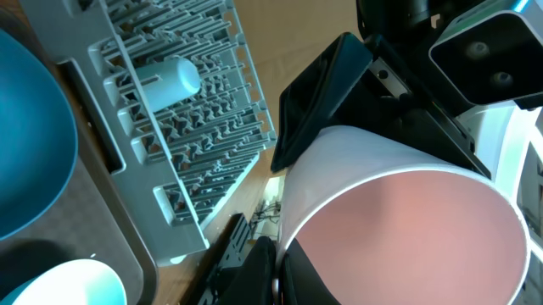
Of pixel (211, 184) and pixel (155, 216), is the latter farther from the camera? no
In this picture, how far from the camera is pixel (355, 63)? 141mm
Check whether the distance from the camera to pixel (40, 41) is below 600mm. yes
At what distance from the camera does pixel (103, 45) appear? 322mm
